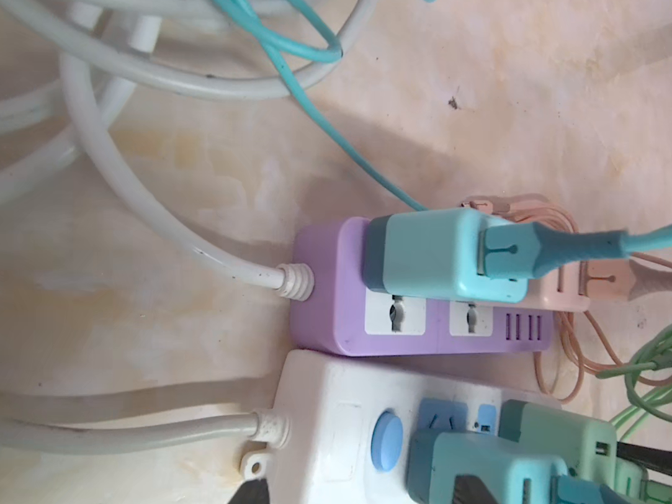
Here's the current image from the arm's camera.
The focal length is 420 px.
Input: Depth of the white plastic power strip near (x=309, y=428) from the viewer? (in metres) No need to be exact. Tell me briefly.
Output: Looks like 0.14m.
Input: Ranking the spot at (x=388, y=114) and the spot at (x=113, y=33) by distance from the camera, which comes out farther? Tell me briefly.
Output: The spot at (x=388, y=114), I'd say.
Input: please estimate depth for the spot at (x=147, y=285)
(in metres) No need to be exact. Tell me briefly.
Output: 0.14m.
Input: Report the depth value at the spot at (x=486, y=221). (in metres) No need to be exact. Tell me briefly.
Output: Roughly 0.13m from the viewpoint.
